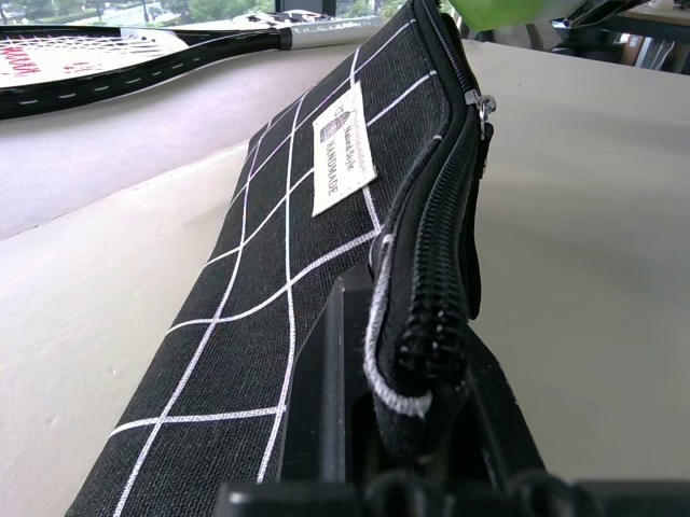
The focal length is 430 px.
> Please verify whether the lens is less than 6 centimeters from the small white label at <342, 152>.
no
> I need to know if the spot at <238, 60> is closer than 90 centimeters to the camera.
yes
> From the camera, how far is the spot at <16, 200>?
21.0 centimeters
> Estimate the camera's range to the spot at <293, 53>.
49.2 centimeters
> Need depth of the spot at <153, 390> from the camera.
12.6 centimeters
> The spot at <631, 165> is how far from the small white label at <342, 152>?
26.0 centimeters
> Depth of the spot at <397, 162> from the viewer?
12.0 centimeters
